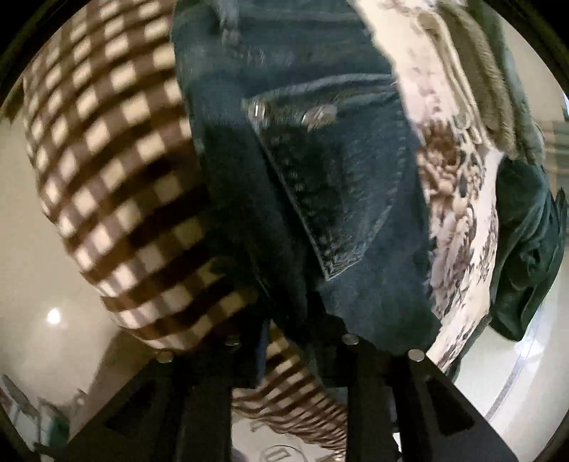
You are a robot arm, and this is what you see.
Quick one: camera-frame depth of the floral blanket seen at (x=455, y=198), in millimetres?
268 mm
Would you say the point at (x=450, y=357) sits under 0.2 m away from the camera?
no
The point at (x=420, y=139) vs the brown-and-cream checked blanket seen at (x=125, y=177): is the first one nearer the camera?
no
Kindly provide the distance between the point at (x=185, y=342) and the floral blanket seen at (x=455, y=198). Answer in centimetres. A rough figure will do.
39 cm
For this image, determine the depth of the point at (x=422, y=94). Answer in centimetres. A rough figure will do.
18 cm
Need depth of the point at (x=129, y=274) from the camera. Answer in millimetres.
101 mm
